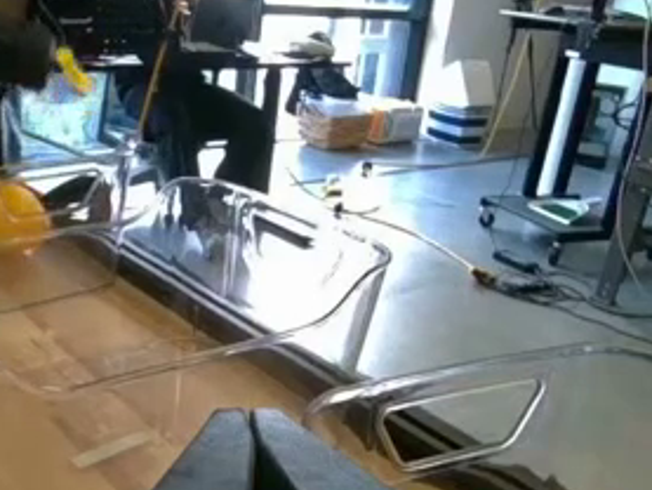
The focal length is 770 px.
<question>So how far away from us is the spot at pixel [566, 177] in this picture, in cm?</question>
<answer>447.8 cm</answer>
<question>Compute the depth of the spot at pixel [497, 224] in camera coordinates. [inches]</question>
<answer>165.5 in</answer>
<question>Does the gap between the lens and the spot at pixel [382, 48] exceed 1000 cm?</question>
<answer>No</answer>
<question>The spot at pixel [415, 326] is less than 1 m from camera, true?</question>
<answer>No</answer>
